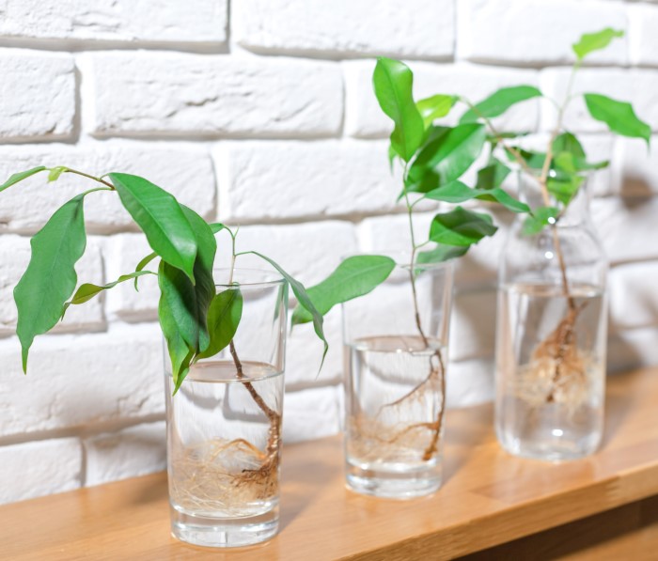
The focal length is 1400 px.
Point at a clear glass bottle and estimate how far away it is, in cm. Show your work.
Position in the image: (552, 335)
Opposite edges: (538, 183), (549, 459)
Apparent span = sqrt((549 - 538)^2 + (459 - 183)^2) = 276 px
Physical span: about 20.5 cm
Distance from the camera = focal length * physical span / apparent span = 1400 * 20.5 / 276 = 104.0 cm
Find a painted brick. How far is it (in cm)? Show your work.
Position in the image: (212, 96)
Opposite edges: (88, 92), (340, 100)
Apparent span = sqrt((340 - 88)^2 + (100 - 92)^2) = 252 px
Physical span: about 17.6 cm
Distance from the camera = focal length * physical span / apparent span = 1400 * 17.6 / 252 = 97.8 cm
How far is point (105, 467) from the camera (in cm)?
97.0
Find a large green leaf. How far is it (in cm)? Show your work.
Position in the image: (50, 272)
Opposite edges: (23, 370), (82, 194)
Apparent span = sqrt((82 - 23)^2 + (370 - 194)^2) = 186 px
Physical span: about 10.0 cm
Distance from the camera = focal length * physical span / apparent span = 1400 * 10.0 / 186 = 75.3 cm
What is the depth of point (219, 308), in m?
0.81
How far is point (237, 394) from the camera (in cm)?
83.8
